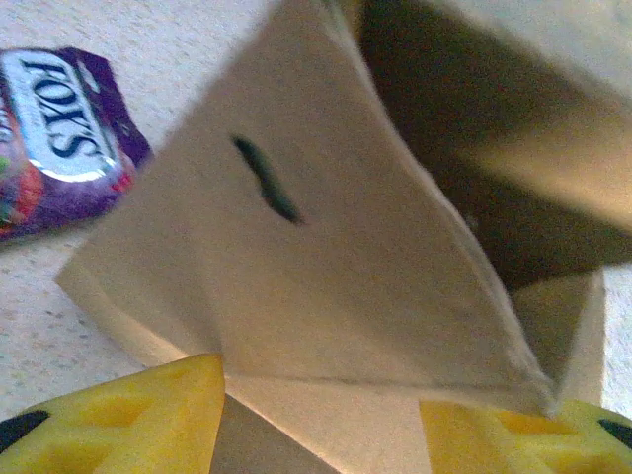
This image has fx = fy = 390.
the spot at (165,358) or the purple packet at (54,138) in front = the spot at (165,358)
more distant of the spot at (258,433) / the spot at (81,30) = the spot at (81,30)
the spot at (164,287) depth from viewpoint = 0.093 m
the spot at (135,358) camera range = 0.162 m
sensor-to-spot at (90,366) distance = 0.158 m
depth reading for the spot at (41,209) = 0.167 m
